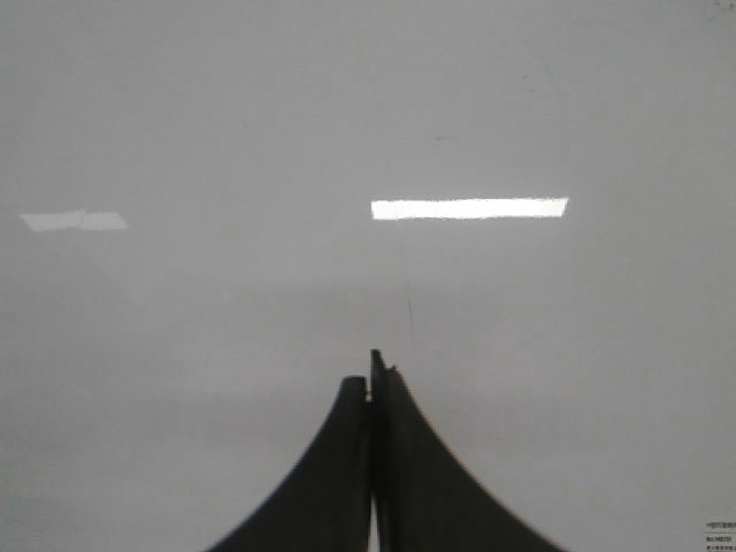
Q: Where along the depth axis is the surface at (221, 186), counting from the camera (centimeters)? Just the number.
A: 32.8
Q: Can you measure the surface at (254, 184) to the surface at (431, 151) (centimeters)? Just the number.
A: 10.2
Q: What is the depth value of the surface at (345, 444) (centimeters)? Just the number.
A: 8.6
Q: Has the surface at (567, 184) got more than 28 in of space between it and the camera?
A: No.
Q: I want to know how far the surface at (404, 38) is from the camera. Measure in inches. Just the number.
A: 12.3
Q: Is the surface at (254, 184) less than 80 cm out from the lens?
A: Yes.
